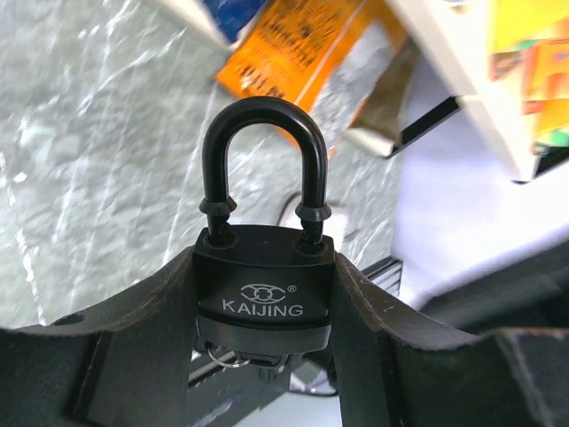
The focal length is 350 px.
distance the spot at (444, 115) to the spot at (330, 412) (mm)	629
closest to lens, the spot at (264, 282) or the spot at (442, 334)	spot at (442, 334)
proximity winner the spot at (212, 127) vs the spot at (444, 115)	spot at (212, 127)
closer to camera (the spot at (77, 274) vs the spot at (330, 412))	spot at (77, 274)
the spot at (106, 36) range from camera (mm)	284
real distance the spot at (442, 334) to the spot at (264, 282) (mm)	70
